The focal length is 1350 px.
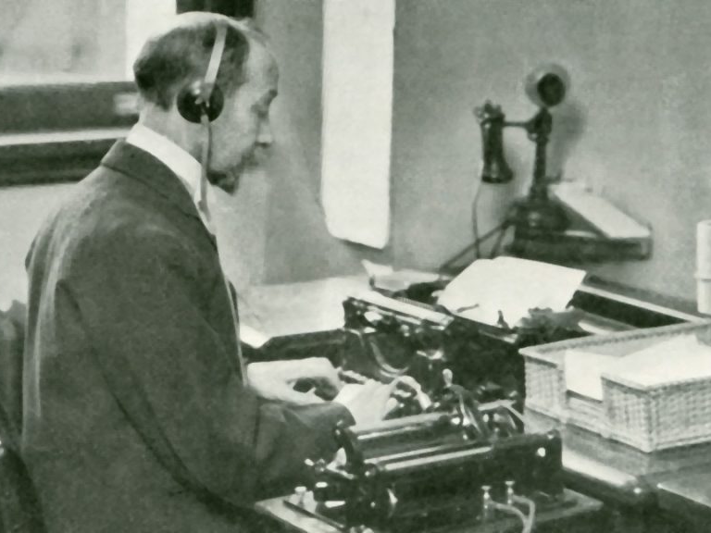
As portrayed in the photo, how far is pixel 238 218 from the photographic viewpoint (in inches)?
137

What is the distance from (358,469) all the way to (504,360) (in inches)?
22.3

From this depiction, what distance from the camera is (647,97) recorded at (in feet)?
10.0

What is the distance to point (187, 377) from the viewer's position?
190 cm

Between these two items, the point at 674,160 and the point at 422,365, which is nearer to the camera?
the point at 422,365

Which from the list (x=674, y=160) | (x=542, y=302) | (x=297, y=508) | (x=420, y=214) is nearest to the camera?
(x=297, y=508)

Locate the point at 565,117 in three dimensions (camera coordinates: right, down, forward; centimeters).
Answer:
(51, -36, 330)

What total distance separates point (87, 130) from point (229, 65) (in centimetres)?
128

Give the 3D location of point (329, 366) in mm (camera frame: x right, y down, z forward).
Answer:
(-48, 181, 2436)

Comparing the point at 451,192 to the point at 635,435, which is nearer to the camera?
the point at 635,435

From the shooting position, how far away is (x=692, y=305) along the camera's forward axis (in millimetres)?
2897

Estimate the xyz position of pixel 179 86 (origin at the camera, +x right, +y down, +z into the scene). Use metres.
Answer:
(-0.27, -0.28, 2.09)

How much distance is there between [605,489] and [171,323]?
671 mm

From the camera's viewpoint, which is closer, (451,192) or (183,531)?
(183,531)

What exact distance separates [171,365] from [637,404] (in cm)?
68

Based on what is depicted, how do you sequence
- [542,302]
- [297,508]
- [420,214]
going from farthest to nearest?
[420,214] → [542,302] → [297,508]

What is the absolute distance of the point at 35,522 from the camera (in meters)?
1.82

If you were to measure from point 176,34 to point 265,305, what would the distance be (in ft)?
3.89

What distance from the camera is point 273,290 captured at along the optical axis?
339 cm

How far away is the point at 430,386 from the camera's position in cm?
243

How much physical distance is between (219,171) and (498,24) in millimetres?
1454

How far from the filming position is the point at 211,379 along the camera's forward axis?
1928mm

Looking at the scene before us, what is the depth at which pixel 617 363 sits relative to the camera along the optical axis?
7.20ft
